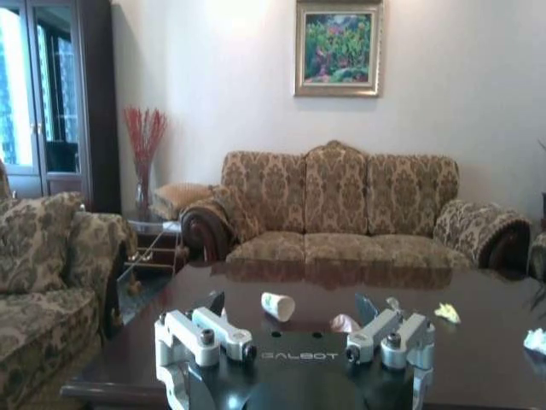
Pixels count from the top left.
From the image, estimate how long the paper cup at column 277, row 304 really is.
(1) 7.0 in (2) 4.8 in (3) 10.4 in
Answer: 2
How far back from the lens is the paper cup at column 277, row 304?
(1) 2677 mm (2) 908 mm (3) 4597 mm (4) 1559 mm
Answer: 2
